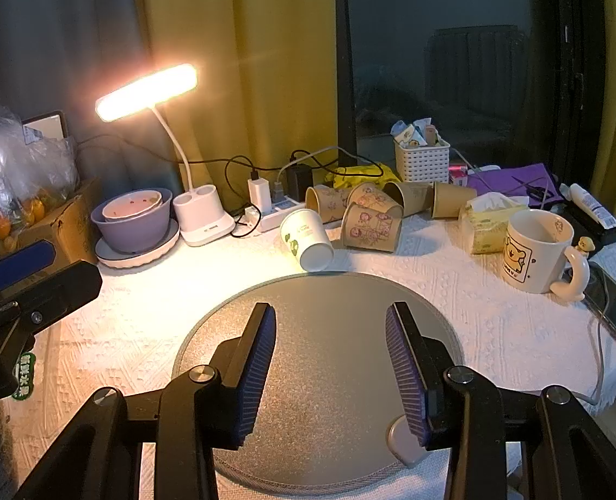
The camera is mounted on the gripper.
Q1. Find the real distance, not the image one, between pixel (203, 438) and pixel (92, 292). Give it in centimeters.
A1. 10.0 cm.

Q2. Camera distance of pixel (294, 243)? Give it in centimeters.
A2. 49.0 cm.

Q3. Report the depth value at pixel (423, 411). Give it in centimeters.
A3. 7.1 cm.

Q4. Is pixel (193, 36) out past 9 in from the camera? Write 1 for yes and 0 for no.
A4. 1

